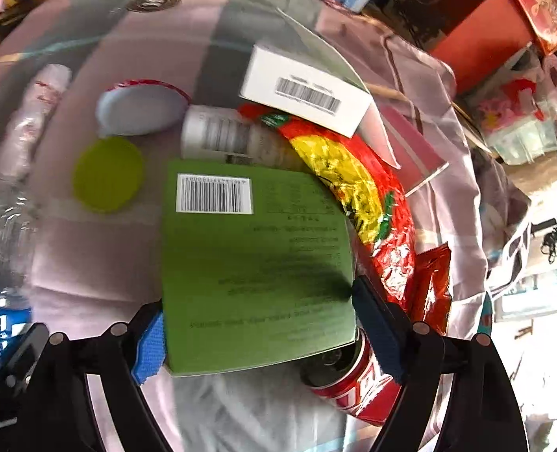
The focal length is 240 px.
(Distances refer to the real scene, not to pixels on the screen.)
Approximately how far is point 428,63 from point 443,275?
0.42m

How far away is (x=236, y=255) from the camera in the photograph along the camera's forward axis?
10.0 cm

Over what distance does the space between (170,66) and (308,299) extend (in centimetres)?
23.2

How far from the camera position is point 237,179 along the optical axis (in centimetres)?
11.0

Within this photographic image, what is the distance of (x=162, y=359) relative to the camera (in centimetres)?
7.8

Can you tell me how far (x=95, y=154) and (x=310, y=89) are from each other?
6.02 inches

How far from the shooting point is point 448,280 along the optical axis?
161mm

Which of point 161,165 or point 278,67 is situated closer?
point 278,67

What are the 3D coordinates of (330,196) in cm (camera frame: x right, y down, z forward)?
(2.8, -1.6, 12.8)

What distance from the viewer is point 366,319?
0.315 feet

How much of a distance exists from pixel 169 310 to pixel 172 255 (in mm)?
22

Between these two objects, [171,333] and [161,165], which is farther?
[161,165]

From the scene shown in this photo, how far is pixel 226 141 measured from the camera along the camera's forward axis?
128mm

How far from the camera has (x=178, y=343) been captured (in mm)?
83

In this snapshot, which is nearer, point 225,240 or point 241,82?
point 225,240

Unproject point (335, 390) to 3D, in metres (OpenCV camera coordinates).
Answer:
(0.035, 0.100, 0.119)

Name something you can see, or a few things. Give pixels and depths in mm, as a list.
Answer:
- red sachet (433, 286): 161 mm
- red soda can (354, 388): 119 mm
- white-lidded pot (141, 109): 142 mm
- white barcode box (307, 89): 115 mm
- white tub (228, 133): 129 mm
- yellow-green lid (108, 174): 138 mm

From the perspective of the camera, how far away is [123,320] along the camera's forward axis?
0.12 metres
